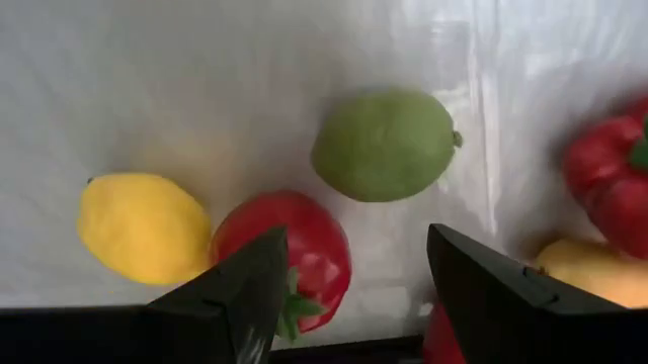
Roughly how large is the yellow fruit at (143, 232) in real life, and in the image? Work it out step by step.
True size: about 5.3 cm
Edge pixels: (143, 174), (143, 282)
Size in the image = 282 - 174 = 108 px
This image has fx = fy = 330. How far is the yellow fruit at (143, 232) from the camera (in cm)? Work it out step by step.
Distance = focal length * true size / size in the image = 330 * 5.3 / 108 = 16.2 cm
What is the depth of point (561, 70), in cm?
14.7
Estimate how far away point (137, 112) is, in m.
0.169
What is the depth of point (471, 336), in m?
0.079
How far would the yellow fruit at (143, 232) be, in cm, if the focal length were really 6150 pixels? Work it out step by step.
Distance = focal length * true size / size in the image = 6150 * 5.3 / 108 = 301.8 cm
